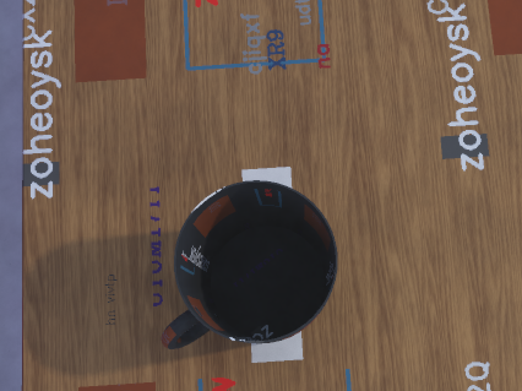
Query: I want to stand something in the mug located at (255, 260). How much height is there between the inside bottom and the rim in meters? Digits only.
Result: 0.122
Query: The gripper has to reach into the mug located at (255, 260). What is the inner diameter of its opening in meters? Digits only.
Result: 0.093
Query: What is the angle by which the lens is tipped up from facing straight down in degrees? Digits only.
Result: 13
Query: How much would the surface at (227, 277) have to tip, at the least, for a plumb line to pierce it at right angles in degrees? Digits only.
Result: 0
